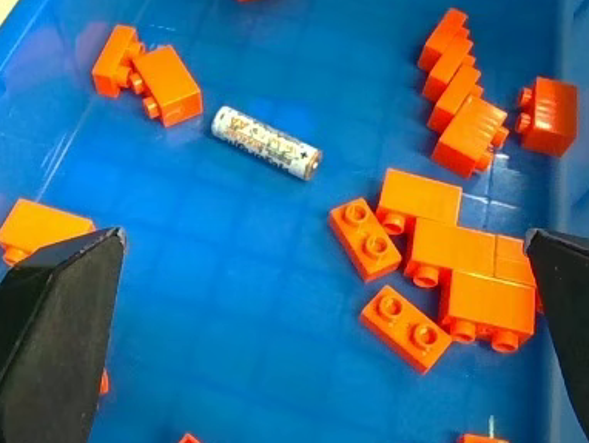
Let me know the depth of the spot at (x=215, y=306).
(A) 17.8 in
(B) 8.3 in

(B) 8.3 in

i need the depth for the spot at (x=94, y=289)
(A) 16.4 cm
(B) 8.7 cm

(B) 8.7 cm

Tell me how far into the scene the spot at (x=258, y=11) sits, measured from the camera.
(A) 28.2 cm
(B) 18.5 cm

(A) 28.2 cm

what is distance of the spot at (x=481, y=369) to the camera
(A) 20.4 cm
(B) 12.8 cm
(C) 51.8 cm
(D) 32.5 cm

(A) 20.4 cm

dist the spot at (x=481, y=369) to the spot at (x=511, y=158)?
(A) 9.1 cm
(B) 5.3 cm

(A) 9.1 cm

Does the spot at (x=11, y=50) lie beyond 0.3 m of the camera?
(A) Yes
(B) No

(B) No

